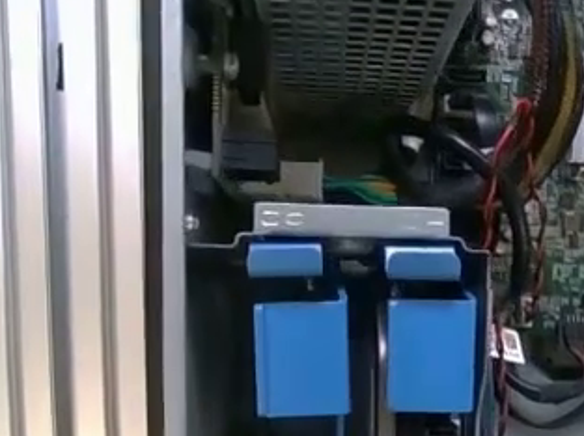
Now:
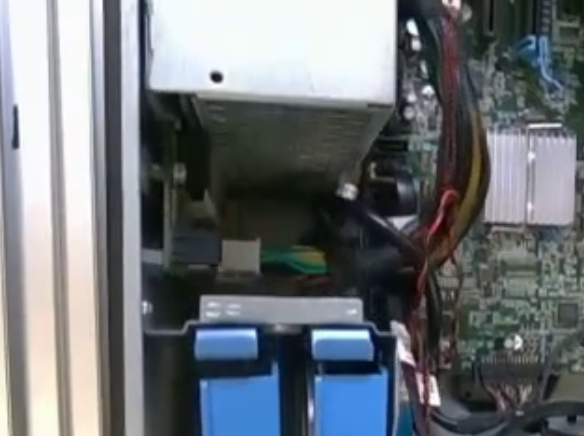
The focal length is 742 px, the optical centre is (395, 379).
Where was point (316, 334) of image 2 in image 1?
[390, 250]
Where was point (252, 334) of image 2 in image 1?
[316, 248]
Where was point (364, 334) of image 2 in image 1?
[449, 250]
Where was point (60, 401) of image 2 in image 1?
[105, 361]
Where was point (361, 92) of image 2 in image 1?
out of view
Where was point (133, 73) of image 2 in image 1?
out of view
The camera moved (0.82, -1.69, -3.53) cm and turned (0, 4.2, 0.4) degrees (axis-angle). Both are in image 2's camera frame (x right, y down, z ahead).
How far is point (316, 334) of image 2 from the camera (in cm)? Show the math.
Match in image 1: (390, 250)
Lens distortion: small
Corrected for the turn = (390, 250) rotated by (0, -4.2, -0.4) degrees = (335, 250)
Shift in y = 250 - 334 = -84 px
Pixels from centre = 250 - 379 = -129 px
Depth = (focal length * move down - pixels from centre * move ahead) / shift = (742 * (-1.69) - (-129) * (-3.53)) / (-84) = (-1253.98 - 455.37) / (-84) = -1709.35 / (-84) = 20.3 cm
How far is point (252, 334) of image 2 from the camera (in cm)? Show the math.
Match in image 1: (316, 248)
Lens distortion: small
Corrected for the turn = (316, 248) rotated by (0, -4.2, -0.4) degrees = (260, 247)
Shift in y = 247 - 334 = -87 px
Pixels from centre = 247 - 379 = -132 px
Depth = (focal length * move down - pixels from centre * move ahead) / shift = (742 * (-1.69) - (-132) * (-3.53)) / (-87) = (-1253.98 - 465.96) / (-87) = -1719.94 / (-87) = 19.8 cm
